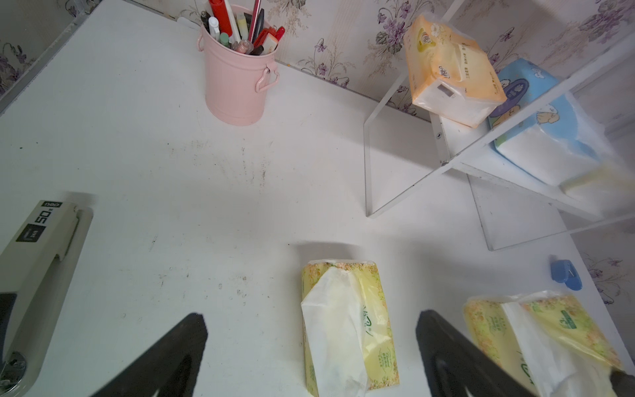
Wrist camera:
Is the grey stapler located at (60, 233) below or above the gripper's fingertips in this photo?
above

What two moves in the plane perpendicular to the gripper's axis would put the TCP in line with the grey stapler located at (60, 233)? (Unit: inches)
9.2 left; 1.3 down

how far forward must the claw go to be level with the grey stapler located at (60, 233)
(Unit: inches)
4.2

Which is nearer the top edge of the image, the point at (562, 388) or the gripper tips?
the gripper tips

